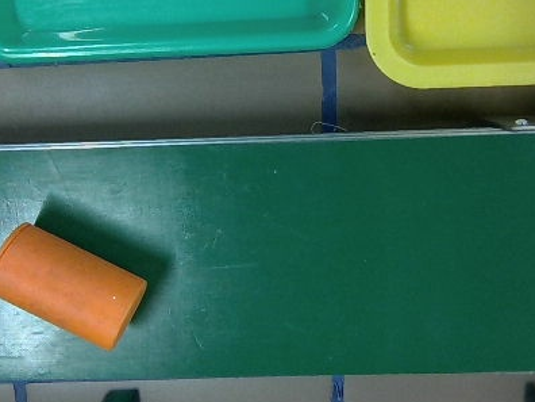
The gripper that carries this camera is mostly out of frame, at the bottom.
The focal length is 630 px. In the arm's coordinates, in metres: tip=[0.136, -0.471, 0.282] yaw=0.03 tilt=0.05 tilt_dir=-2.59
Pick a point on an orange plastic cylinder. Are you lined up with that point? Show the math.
Orange plastic cylinder: pixel (41, 274)
Where the gripper would land: (319, 219)
Offset right in the image: about -0.161 m
Offset up in the image: about -0.024 m
Image right, in the arm's axes = (cos(yaw), sin(yaw)) = (cos(0.03), sin(0.03)) = (1.000, 0.030)
Image up, in the arm's axes = (-sin(yaw), cos(yaw)) = (-0.030, 1.000)
Move = offset right * image right + offset up * image up = -0.161 * (1.000, 0.030) + (-0.024) * (-0.030, 1.000) = (-0.160, -0.029) m
Goal = tip + move = (0.136, -0.471) + (-0.160, -0.029) = (-0.024, -0.500) m
Distance to move = sqrt((-0.160)^2 + (-0.029)^2) = 0.163 m
Lined up (within 0.02 m)? 0.163 >= 0.02, so no
